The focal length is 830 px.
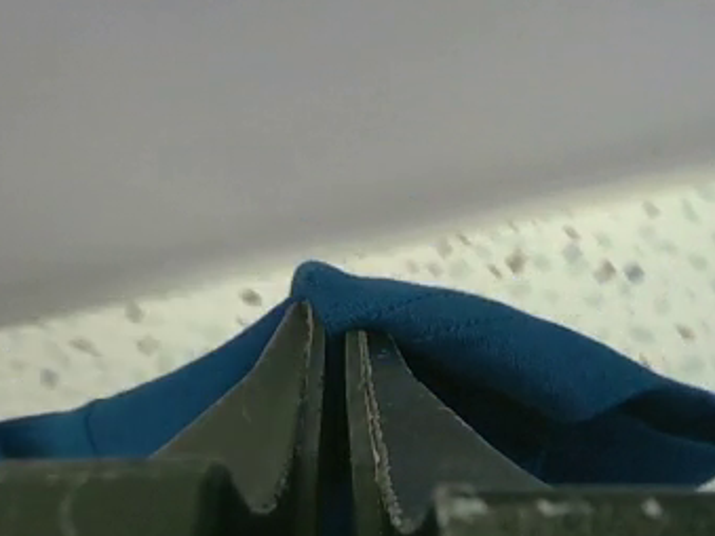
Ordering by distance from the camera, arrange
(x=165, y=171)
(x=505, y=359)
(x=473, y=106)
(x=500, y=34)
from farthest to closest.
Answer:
(x=165, y=171)
(x=473, y=106)
(x=500, y=34)
(x=505, y=359)

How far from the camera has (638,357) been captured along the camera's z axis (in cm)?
62.1

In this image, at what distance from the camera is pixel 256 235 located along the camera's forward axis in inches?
31.23

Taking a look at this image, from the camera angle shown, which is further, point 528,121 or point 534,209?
point 534,209

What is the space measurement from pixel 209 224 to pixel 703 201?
17.12 inches

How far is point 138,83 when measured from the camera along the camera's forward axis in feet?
2.114

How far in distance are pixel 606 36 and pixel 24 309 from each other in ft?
2.093

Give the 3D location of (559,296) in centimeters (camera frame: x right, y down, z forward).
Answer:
(16.2, 2.2, 67.2)

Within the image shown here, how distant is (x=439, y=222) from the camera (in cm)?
75.6

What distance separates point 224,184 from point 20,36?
0.211 m

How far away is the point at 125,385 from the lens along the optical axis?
77.0 centimetres

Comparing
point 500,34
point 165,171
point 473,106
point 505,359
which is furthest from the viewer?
point 165,171

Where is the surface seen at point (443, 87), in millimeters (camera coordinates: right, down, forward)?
(68, -142, 647)

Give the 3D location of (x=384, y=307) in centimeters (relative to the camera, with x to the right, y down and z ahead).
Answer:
(0.4, 0.6, 13.4)

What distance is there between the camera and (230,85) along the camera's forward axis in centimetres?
64.6

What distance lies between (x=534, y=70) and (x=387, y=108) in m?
0.119

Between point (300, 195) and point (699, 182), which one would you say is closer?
point (699, 182)

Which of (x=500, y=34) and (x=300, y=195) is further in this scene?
(x=300, y=195)

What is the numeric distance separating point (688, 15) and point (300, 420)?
590 mm

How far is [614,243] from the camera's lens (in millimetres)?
682

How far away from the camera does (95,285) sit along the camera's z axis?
850mm

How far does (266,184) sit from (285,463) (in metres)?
0.668

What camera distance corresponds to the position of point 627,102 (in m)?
0.658
